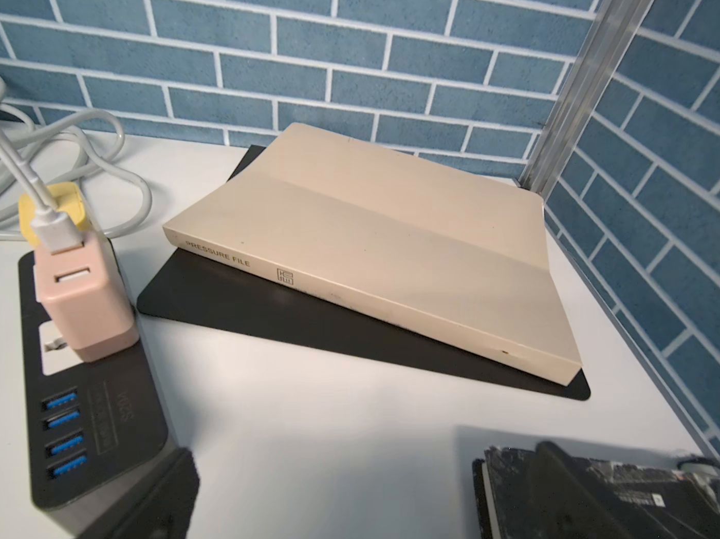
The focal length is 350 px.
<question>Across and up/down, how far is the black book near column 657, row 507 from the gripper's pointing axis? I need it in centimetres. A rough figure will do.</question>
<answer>right: 14 cm; down: 8 cm</answer>
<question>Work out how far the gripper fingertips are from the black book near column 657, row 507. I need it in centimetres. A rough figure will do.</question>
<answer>17 cm</answer>
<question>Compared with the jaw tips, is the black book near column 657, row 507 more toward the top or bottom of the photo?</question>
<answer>bottom</answer>
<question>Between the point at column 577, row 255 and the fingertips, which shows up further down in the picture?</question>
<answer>the fingertips</answer>
